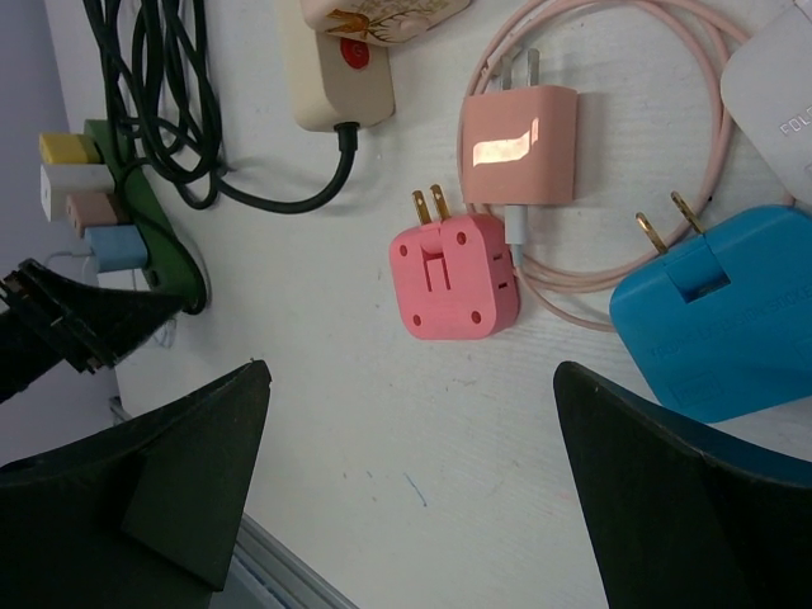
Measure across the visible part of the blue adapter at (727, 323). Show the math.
Actual size: about 5.8 cm
Opposite edges: (702, 234), (752, 412)
Size in pixels = sqrt((752 - 702)^2 + (412 - 234)^2) = 185 px
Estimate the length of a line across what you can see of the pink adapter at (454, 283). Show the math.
Actual size: about 7.2 cm
Opposite edges: (433, 187), (467, 339)
Size in pixels = sqrt((467 - 433)^2 + (339 - 187)^2) = 156 px
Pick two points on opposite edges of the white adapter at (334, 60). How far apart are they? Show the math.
Actual size: about 5.2 cm
Opposite edges: (285, 69), (388, 52)
Size in pixels = sqrt((388 - 285)^2 + (69 - 52)^2) = 104 px
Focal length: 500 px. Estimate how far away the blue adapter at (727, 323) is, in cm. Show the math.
Depth = focal length * actual size / size in pixels = 500 * 5.8 / 185 = 15.7 cm
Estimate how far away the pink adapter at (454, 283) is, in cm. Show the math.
Depth = focal length * actual size / size in pixels = 500 * 7.2 / 156 = 23.1 cm
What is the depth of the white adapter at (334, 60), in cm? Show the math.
Depth = focal length * actual size / size in pixels = 500 * 5.2 / 104 = 25.0 cm
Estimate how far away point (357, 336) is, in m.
0.320
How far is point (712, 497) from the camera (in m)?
0.070
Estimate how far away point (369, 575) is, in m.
0.367
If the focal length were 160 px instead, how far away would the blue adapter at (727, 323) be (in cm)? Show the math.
Depth = focal length * actual size / size in pixels = 160 * 5.8 / 185 = 5.0 cm
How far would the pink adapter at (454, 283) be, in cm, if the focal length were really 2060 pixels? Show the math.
Depth = focal length * actual size / size in pixels = 2060 * 7.2 / 156 = 95.1 cm
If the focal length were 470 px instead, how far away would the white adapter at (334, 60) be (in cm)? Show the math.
Depth = focal length * actual size / size in pixels = 470 * 5.2 / 104 = 23.5 cm
